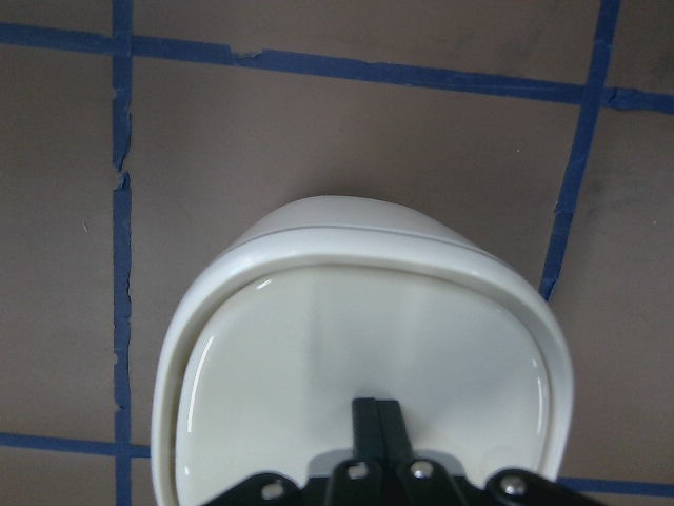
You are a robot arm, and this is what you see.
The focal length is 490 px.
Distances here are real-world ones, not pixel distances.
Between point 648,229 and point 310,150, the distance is 19.4 centimetres.
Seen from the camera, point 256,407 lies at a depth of 15.6 centimetres.
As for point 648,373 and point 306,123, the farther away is point 648,373.
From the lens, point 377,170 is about 26.1 centimetres away.
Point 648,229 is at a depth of 27.2 centimetres.
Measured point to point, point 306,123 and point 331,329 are 13.8 centimetres apart.
